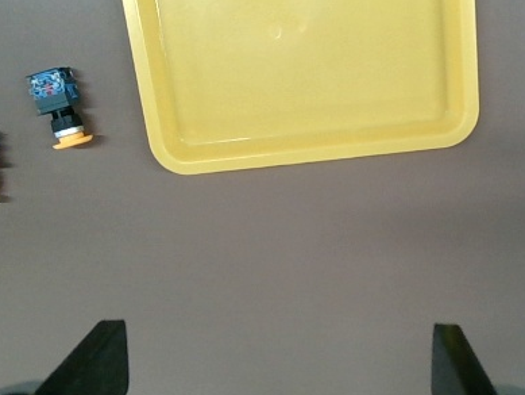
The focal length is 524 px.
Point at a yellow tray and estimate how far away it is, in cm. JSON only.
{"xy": [301, 23], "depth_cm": 52.6}
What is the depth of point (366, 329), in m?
0.60
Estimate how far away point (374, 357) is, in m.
0.61
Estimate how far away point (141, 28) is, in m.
0.50
